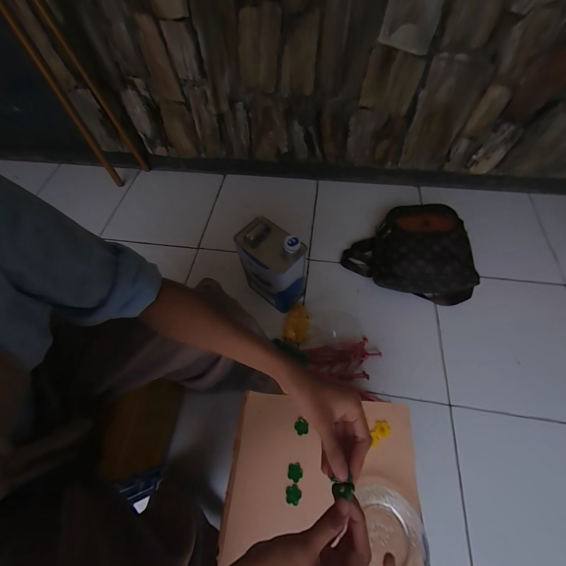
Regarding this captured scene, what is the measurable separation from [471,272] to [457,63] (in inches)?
21.42

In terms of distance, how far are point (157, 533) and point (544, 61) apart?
48.34 inches

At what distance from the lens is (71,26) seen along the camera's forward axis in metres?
0.722

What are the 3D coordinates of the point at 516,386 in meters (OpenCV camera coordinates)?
(0.597, 0.264, 0.657)

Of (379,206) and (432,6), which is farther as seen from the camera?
(379,206)

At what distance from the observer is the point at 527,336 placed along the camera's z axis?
0.720 meters

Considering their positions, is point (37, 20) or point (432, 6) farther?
point (37, 20)

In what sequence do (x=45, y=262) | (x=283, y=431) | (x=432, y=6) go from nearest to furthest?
(x=45, y=262) → (x=283, y=431) → (x=432, y=6)

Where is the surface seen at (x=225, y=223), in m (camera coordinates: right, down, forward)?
(-0.261, -0.272, 1.156)

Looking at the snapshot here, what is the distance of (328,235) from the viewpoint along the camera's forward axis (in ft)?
3.598

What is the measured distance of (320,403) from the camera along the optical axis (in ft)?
0.891

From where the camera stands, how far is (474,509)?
55.5 centimetres

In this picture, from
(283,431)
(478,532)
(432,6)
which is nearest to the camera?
(283,431)

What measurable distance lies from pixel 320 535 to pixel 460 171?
1105 millimetres

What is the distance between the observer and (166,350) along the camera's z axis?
377 millimetres

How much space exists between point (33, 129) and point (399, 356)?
157.6 centimetres

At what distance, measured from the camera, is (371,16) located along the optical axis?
0.598 m

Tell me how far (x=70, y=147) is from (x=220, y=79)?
2.425ft

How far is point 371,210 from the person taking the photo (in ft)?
3.358

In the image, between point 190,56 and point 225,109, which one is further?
point 225,109

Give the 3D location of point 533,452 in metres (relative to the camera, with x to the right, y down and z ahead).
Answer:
(0.578, 0.392, 0.595)

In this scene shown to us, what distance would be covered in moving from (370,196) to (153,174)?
0.902 metres

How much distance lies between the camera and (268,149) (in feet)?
3.140
